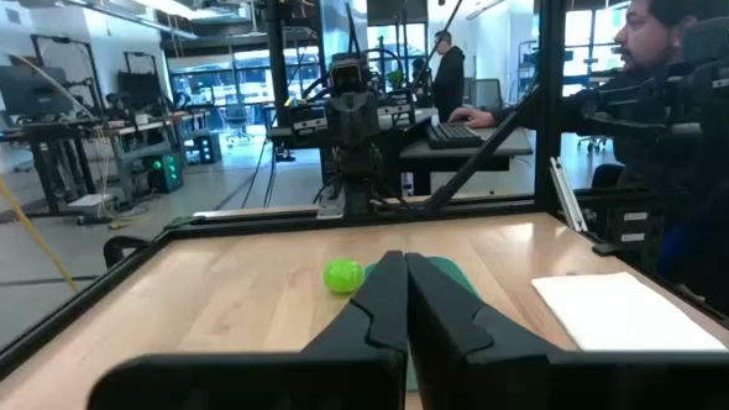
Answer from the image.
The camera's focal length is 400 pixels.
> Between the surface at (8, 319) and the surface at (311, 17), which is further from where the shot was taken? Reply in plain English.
Out of the surface at (311, 17) and the surface at (8, 319), the one further from the camera is the surface at (8, 319).
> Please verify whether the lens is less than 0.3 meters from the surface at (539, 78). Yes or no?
no
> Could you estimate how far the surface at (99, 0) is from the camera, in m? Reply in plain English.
The surface at (99, 0) lies at roughly 4.40 meters from the camera.
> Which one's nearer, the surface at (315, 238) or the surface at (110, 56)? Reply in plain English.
Between the surface at (315, 238) and the surface at (110, 56), the lens is nearest to the surface at (315, 238).
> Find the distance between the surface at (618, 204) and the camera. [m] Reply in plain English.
The picture puts the surface at (618, 204) at a depth of 0.74 meters.
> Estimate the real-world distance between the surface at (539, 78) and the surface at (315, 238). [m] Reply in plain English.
The 3D distance between the surface at (539, 78) and the surface at (315, 238) comes to 0.48 meters.
